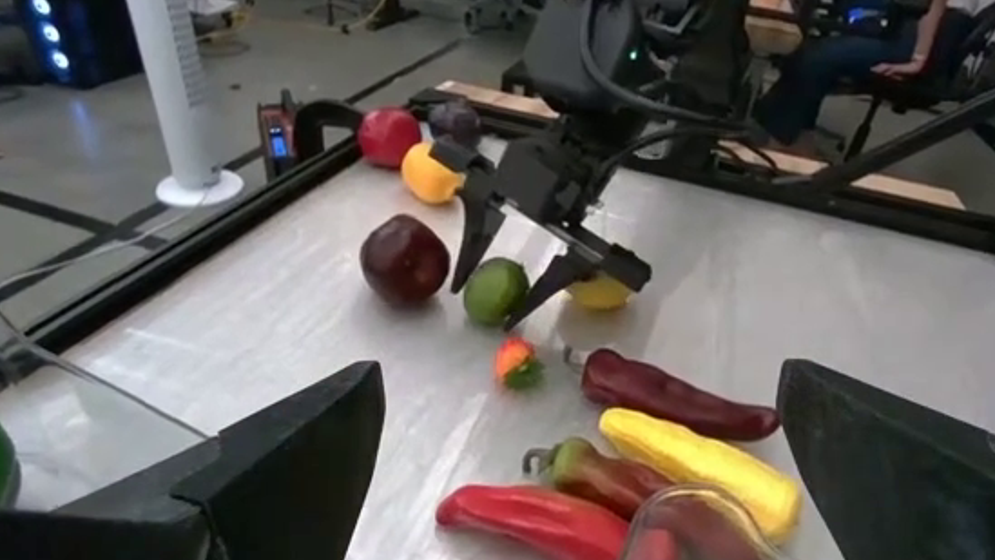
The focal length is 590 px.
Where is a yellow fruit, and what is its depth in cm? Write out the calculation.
Location: (423, 180)
Edge pixels: (406, 153), (451, 198)
Span in pixels = sqrt((451 - 406)**2 + (198 - 153)**2) = 64 px
Actual span ~ 6.6 cm
Distance from the camera = focal length * actual span / span in pixels = 590 * 6.6 / 64 = 60.8 cm
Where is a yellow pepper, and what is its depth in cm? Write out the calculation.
Location: (696, 461)
Edge pixels: (610, 409), (797, 520)
Span in pixels = sqrt((797 - 610)**2 + (520 - 409)**2) = 217 px
Actual span ~ 11.8 cm
Distance from the camera = focal length * actual span / span in pixels = 590 * 11.8 / 217 = 32.1 cm
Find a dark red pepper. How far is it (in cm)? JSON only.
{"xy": [617, 482], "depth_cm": 31.5}
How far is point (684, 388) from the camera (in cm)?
38.1
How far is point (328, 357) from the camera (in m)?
0.41
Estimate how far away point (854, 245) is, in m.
0.64
